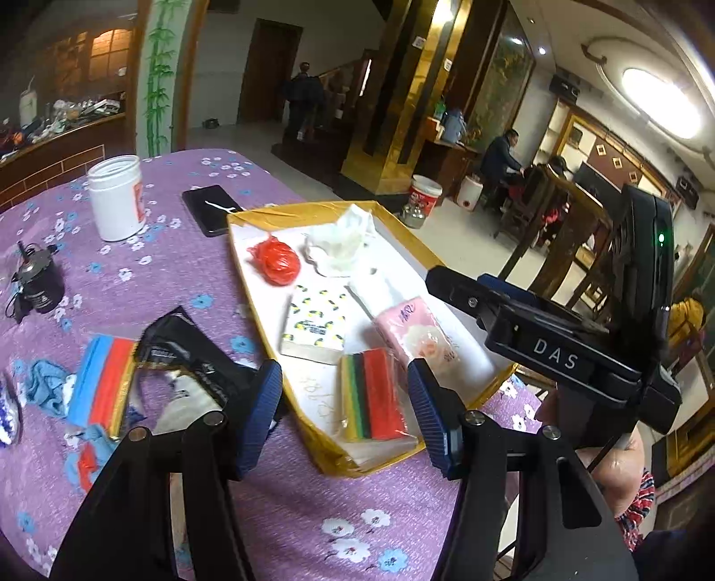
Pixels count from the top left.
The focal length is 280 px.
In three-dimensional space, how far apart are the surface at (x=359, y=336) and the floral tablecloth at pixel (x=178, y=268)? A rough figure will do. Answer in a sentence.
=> The Euclidean distance from the surface at (x=359, y=336) to the floral tablecloth at pixel (x=178, y=268) measures 229 millimetres.
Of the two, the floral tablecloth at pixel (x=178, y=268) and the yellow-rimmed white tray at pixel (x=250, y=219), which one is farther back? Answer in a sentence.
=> As for the floral tablecloth at pixel (x=178, y=268) and the yellow-rimmed white tray at pixel (x=250, y=219), the farther away is the yellow-rimmed white tray.
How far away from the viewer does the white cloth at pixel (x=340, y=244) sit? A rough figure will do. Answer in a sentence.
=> In camera coordinates, the white cloth at pixel (x=340, y=244) has a depth of 328 millimetres.
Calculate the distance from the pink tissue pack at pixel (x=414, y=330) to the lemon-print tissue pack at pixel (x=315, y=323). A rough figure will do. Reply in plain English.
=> Straight-line distance, the pink tissue pack at pixel (x=414, y=330) to the lemon-print tissue pack at pixel (x=315, y=323): 89 millimetres.
